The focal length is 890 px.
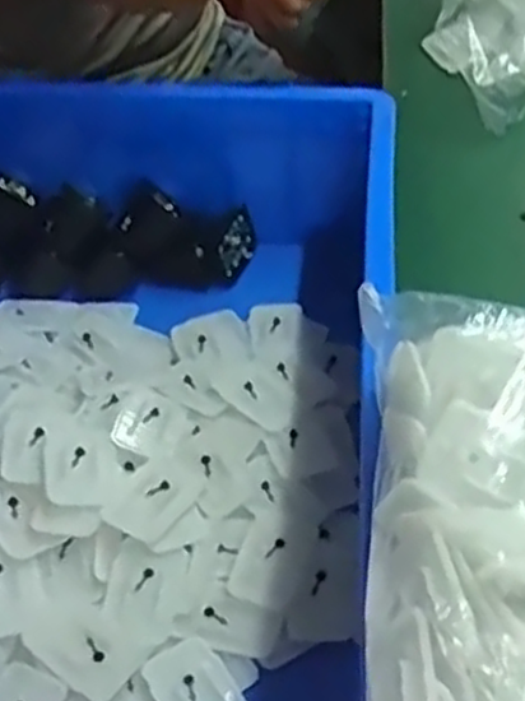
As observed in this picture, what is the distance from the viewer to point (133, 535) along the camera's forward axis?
0.570 metres

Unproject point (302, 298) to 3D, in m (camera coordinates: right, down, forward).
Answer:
(0.034, -0.041, 0.762)

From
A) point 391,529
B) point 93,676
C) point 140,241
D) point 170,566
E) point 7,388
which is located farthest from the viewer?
point 140,241

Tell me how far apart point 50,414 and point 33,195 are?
230 millimetres

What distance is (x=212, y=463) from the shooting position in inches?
24.12

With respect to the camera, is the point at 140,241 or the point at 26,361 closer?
the point at 26,361

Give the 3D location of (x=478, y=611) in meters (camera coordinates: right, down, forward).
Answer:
(0.089, 0.108, 0.354)

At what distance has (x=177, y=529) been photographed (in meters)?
0.571

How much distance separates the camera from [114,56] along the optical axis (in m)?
0.835

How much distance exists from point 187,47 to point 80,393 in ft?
1.248

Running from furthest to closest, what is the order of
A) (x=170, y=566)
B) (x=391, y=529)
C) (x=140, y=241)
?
(x=140, y=241) > (x=170, y=566) > (x=391, y=529)

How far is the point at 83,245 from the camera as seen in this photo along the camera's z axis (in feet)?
2.526

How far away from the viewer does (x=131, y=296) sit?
0.782m

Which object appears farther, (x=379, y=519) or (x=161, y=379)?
(x=161, y=379)

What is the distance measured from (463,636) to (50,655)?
271 mm

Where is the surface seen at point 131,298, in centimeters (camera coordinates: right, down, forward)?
(-10.9, -4.0, 77.9)

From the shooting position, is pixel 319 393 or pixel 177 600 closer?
pixel 177 600

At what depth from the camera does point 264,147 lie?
0.758 meters

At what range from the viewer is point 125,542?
22.41 inches

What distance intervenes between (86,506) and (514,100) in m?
0.428

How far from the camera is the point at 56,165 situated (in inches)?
31.19

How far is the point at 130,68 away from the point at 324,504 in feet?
1.501

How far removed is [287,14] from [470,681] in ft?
2.049
